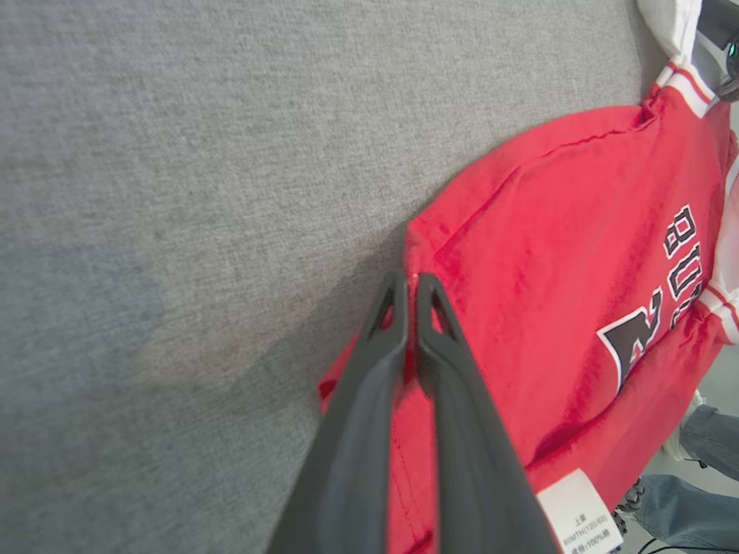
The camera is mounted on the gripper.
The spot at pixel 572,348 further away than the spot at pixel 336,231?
yep

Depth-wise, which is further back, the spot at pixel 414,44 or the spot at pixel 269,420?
spot at pixel 414,44

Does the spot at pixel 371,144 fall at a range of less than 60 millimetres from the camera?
nope

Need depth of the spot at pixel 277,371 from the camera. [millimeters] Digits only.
107

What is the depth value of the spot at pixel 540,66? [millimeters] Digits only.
168

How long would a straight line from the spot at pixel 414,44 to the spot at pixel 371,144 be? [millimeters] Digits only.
44

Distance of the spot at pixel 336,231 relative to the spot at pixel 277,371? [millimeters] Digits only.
44

